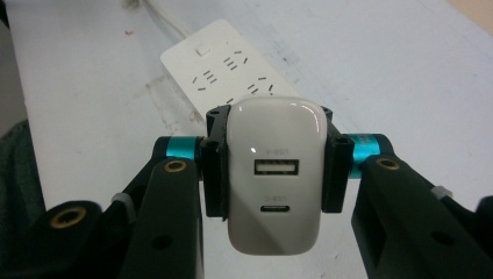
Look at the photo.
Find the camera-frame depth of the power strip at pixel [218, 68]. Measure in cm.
The power strip at pixel [218, 68] sits about 25.6 centimetres away.
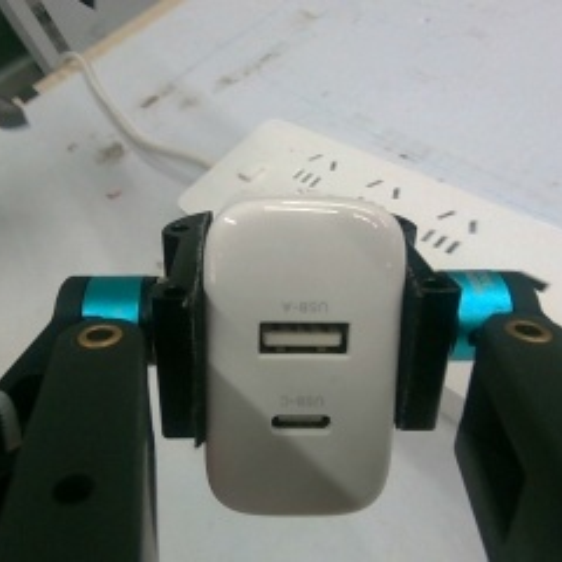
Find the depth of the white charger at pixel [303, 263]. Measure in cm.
The white charger at pixel [303, 263] sits about 9.1 centimetres away.
